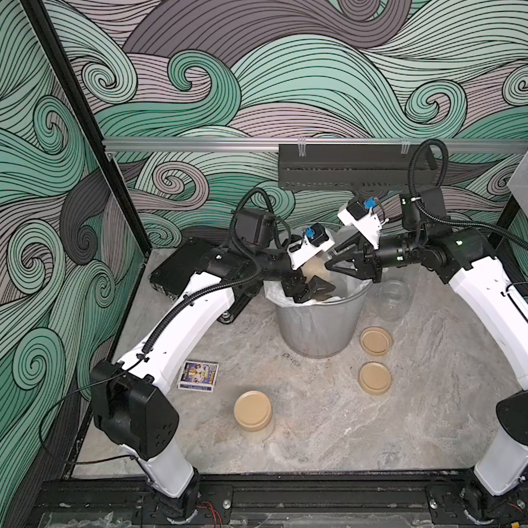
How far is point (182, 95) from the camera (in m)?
0.875
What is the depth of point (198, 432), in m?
0.848
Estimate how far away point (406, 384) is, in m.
0.929
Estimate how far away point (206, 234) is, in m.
1.213
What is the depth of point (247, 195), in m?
0.624
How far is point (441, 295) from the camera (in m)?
1.109
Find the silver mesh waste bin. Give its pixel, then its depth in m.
(319, 330), 0.859 m
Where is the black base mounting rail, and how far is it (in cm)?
(427, 501), 75.2 cm
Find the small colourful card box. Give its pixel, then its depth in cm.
(196, 375), 91.9 cm
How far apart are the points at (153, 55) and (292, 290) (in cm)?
63.6
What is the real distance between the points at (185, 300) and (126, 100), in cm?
67.6
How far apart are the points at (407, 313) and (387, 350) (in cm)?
15.4
